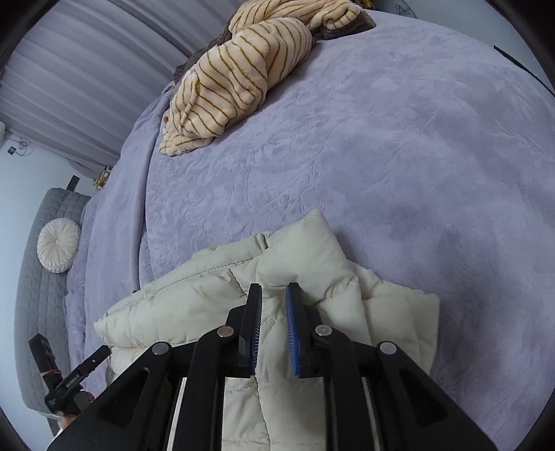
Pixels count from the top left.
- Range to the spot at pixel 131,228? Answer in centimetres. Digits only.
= 38.0
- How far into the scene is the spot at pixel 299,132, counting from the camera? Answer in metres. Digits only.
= 0.212
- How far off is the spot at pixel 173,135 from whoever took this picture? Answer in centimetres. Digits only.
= 43.2
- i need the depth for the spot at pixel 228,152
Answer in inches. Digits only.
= 11.2
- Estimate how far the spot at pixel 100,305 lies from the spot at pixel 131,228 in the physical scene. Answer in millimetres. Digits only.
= 256
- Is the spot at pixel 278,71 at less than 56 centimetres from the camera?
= yes
